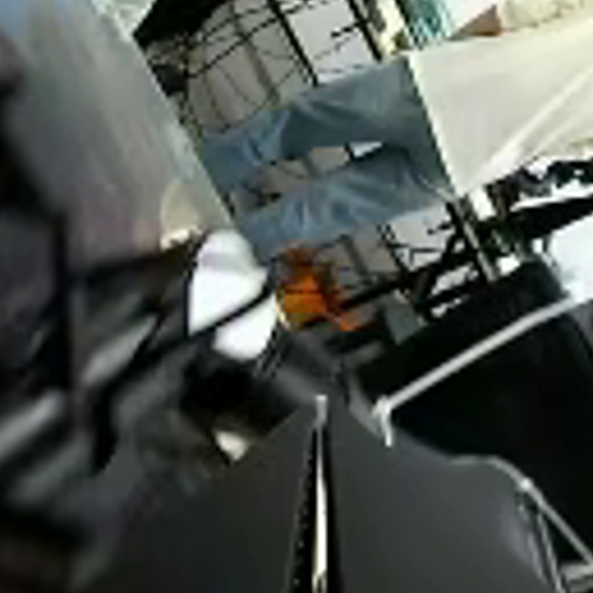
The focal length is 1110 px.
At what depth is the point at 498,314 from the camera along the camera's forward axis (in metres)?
1.78

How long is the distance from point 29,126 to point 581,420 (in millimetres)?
1093

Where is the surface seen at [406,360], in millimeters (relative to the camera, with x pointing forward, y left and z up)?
(1901, -190, -111)

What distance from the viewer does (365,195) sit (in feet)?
8.27

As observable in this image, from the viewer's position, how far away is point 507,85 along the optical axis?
2312 millimetres

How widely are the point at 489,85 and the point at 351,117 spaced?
31.6 cm

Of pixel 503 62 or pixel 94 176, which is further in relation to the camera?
pixel 503 62

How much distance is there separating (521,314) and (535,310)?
0.03m

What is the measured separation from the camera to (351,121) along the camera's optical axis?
8.037 feet

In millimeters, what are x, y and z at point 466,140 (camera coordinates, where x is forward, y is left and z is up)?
(2362, -365, 336)

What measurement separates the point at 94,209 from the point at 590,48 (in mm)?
1589

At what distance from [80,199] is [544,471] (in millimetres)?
1071

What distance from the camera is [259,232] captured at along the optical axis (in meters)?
2.64

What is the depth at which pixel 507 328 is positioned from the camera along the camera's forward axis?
176.7 cm

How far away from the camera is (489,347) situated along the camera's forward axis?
1792 mm

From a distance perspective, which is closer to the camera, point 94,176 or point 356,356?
point 94,176

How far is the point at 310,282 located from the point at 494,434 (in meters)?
1.30

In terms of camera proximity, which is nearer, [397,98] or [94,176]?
[94,176]

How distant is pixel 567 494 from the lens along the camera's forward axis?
175.1cm

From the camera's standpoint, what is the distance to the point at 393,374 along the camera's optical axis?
6.283 ft

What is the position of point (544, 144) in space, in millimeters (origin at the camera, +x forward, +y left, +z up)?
(2397, -542, 332)
